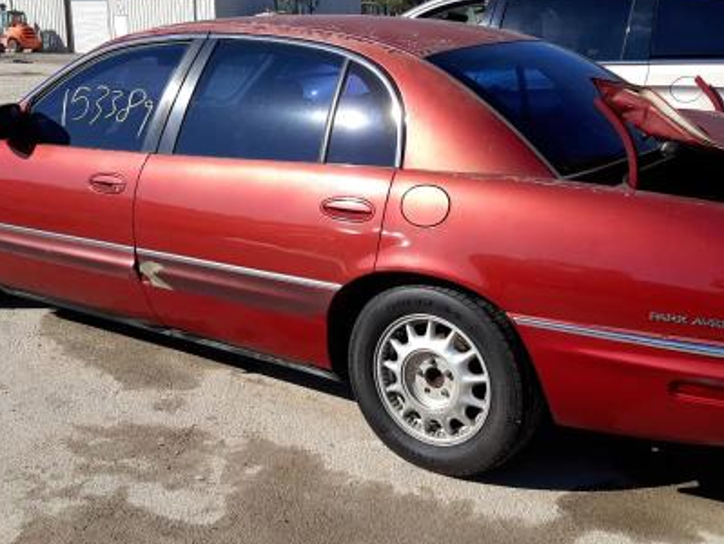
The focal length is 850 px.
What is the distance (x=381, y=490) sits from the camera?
3.00 metres

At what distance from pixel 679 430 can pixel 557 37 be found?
396 centimetres

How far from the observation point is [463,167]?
2.83 m

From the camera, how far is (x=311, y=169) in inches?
122

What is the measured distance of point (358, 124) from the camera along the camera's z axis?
308 cm

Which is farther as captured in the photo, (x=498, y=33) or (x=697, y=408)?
(x=498, y=33)

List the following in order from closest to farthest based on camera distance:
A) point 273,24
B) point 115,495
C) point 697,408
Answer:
point 697,408
point 115,495
point 273,24

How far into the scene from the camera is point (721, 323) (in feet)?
7.90

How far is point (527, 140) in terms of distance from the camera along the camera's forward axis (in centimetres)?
286

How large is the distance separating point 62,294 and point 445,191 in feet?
6.96

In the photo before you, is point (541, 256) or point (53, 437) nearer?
point (541, 256)

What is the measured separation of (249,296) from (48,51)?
142 ft

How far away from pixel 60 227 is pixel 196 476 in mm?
1417

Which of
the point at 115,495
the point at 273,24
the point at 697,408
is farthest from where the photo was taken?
the point at 273,24

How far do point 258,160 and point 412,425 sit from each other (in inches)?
45.3

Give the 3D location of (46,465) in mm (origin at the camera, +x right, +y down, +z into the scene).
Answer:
(-1147, 701, 3175)

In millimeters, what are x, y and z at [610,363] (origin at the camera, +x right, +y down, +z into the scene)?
(761, 280, 2599)

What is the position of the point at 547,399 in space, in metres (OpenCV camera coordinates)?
(0.61, 0.42, 2.80)

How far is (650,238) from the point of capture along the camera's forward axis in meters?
2.48

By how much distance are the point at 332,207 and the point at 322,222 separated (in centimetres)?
7

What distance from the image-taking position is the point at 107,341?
14.1ft

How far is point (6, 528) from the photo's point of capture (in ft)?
9.20

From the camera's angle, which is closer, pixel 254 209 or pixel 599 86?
pixel 599 86
